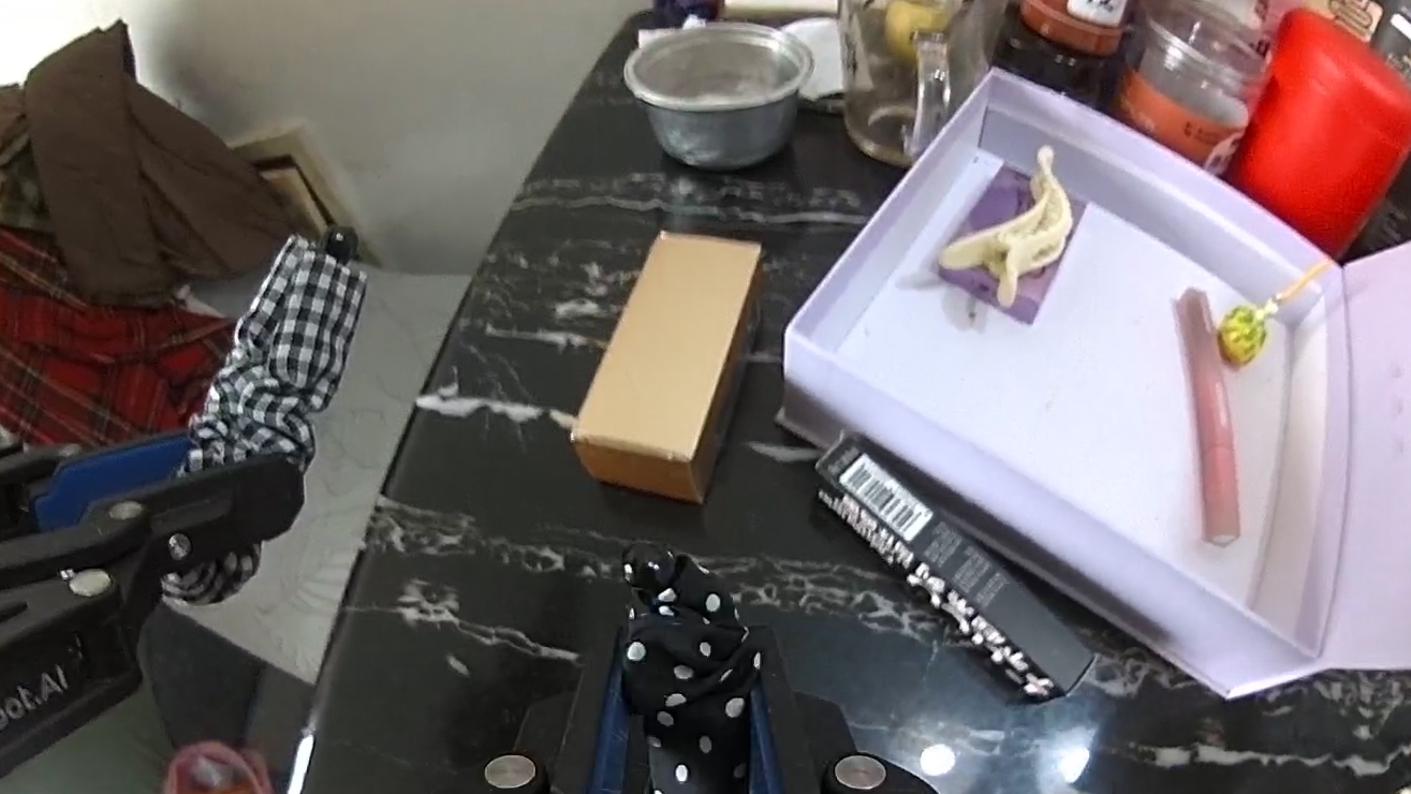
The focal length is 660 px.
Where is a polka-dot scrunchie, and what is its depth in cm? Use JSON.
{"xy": [689, 668], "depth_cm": 10.5}
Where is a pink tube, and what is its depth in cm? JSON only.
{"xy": [1220, 489], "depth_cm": 20.7}
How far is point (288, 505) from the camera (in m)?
0.129
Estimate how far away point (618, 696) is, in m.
0.102
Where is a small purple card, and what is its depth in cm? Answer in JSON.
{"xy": [1005, 200], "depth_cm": 27.7}
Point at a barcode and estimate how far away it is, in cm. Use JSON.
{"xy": [904, 514], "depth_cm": 21.0}
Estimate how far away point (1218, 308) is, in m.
0.256
